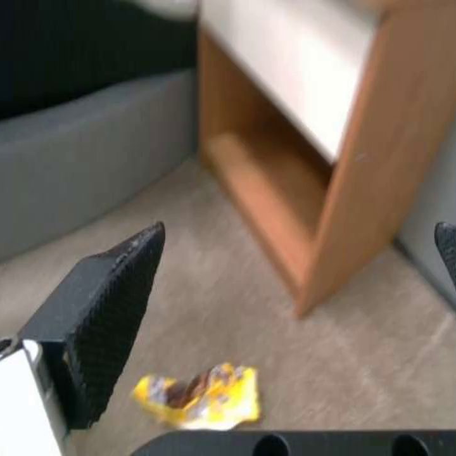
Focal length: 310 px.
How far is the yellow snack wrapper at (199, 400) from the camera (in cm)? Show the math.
Actual size ≈ 16.9 cm
Opposite edges: (145, 409), (257, 391)
Size in pixels = √((257 − 145)² + (409 − 391)²) = 113 px
Distance = focal length × actual size ÷ size in pixels = 310 × 16.9 ÷ 113 = 46.4 cm
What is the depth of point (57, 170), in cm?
53.3
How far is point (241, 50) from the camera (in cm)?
50.1
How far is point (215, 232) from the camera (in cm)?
67.9
